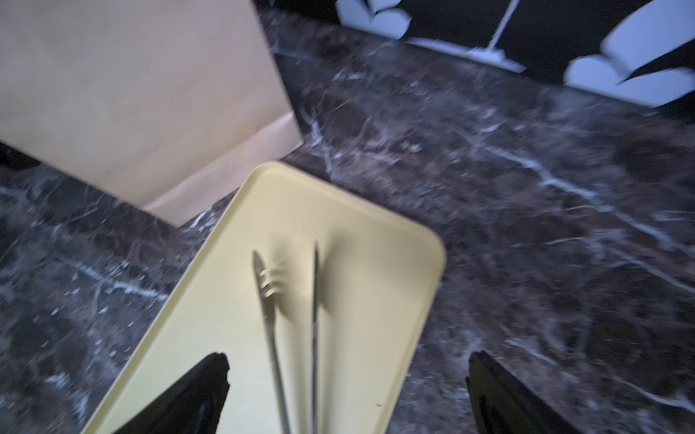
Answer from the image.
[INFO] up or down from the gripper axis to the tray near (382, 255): down
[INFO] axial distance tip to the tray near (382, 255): 18.2 cm
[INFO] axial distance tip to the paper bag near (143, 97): 16.2 cm
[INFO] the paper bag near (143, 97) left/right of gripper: left
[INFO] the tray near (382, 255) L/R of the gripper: right
